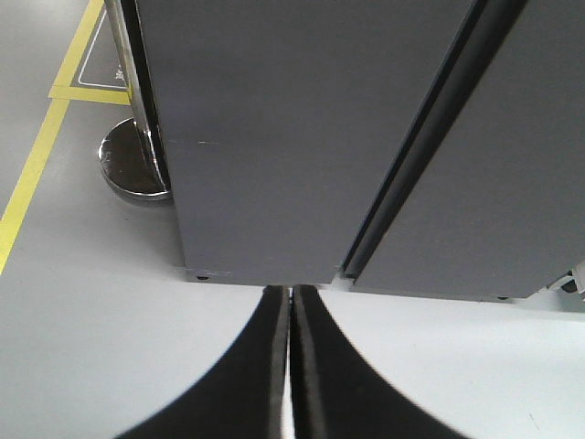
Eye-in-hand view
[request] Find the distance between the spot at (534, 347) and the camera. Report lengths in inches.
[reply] 39.7 in
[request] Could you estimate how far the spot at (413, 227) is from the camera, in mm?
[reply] 772 mm
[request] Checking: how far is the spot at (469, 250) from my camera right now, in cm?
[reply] 85.8 cm
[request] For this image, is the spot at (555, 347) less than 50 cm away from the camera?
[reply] no
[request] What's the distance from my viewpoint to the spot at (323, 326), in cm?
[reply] 9.3 cm
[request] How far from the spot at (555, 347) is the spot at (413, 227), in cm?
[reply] 52.2 cm
